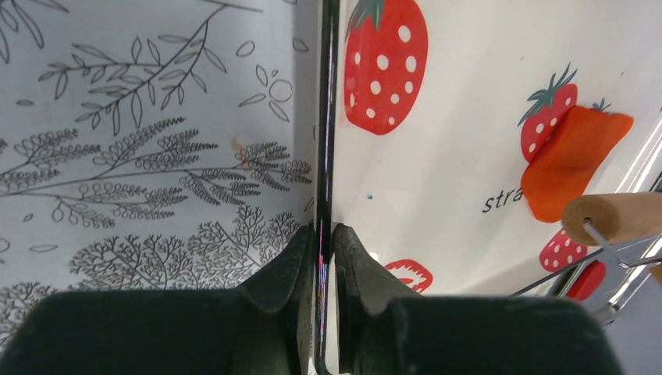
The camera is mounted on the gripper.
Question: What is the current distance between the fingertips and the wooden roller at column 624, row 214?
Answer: Around 168 mm.

